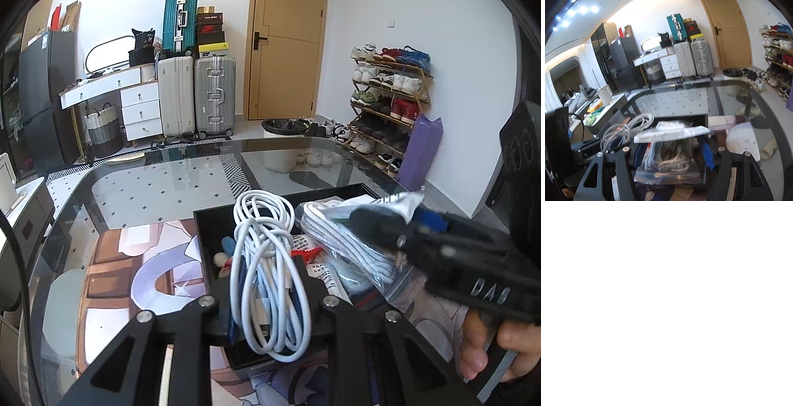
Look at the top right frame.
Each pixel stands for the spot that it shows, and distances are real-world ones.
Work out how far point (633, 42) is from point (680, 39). About 1.32 meters.
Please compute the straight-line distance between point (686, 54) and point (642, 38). About 1.31 meters.
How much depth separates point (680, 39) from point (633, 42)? About 0.45 meters.
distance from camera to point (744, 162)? About 0.05 meters.
